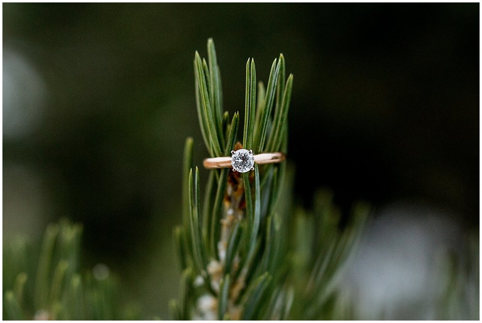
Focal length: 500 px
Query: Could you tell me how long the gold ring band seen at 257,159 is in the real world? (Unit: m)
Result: 0.019 m
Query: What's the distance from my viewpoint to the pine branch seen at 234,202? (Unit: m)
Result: 0.127 m
